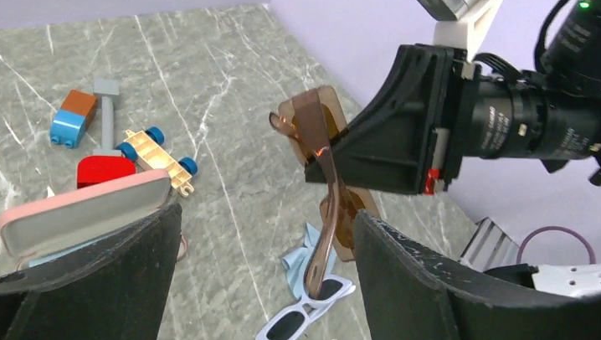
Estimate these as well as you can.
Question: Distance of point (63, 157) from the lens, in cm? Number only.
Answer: 43.3

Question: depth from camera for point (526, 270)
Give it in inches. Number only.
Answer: 18.1

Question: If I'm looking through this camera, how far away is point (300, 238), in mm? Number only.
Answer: 528

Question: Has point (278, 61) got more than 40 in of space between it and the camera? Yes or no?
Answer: No.

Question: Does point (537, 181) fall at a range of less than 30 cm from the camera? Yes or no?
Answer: No.

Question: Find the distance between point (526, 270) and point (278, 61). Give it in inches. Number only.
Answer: 22.4

